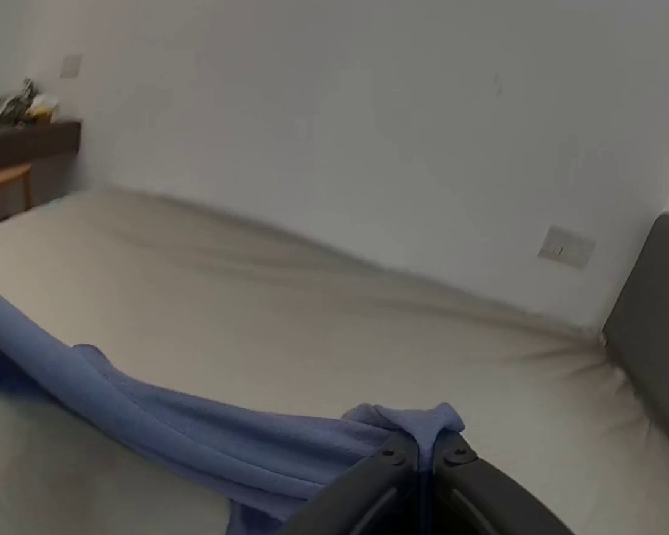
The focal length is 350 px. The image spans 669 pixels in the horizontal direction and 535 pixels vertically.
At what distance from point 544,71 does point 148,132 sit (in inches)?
53.82

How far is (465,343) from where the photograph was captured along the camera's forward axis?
2.550 ft

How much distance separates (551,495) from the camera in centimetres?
38.8

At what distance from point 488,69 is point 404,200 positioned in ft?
1.54

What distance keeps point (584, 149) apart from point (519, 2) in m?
0.50

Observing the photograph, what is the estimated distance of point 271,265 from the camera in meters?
0.95

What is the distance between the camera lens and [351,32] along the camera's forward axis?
2.947 ft

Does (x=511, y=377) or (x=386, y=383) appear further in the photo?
(x=511, y=377)

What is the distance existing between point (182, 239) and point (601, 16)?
1416mm

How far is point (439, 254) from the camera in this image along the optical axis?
105.3 cm

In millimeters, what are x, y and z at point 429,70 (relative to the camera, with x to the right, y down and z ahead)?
(239, -571, 879)

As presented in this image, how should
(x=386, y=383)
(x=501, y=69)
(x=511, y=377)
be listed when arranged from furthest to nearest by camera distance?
(x=501, y=69) → (x=511, y=377) → (x=386, y=383)

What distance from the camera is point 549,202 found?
35.39 inches

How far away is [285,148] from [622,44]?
1111mm

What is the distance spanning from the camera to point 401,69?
89.9cm

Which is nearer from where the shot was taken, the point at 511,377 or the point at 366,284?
the point at 511,377

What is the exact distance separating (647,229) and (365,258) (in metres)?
0.97

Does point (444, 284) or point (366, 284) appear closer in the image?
point (366, 284)

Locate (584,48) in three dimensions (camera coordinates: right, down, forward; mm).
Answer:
(681, -679, 712)

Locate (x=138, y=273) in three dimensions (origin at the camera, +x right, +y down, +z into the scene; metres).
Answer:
(-0.480, 0.007, 0.780)

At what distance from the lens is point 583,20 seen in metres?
0.68

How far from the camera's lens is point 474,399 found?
0.60 m

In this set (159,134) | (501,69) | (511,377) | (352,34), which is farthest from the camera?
(159,134)
